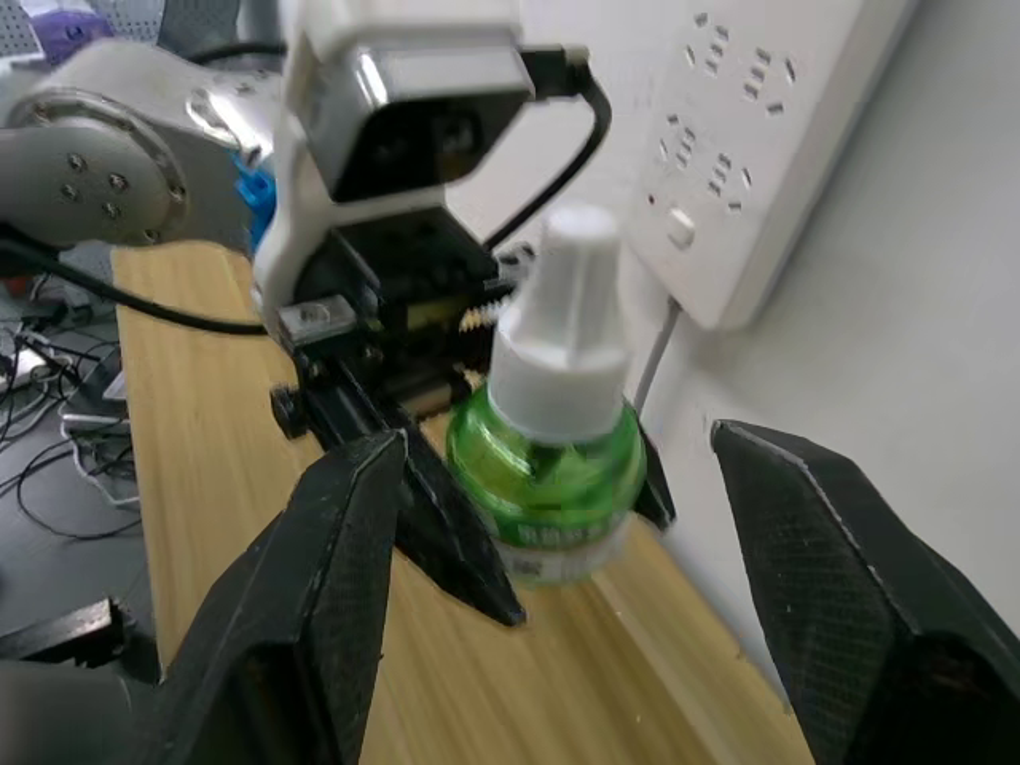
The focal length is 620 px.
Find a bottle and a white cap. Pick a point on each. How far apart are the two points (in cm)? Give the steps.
Bottle: pixel (544, 445), depth ≈ 12.4 cm
White cap: pixel (558, 373), depth ≈ 11.2 cm
Difference across the image ≈ 1.4 cm
Depth difference = 12.4 − 11.2 = 1.2 cm
Distance = √(difference across the image² + depth difference²) = √(1.4² + 1.2²) = 1.8 cm
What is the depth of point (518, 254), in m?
0.19
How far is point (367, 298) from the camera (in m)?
0.15
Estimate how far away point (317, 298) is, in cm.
16.5
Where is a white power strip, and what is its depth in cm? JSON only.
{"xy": [770, 80], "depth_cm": 22.9}
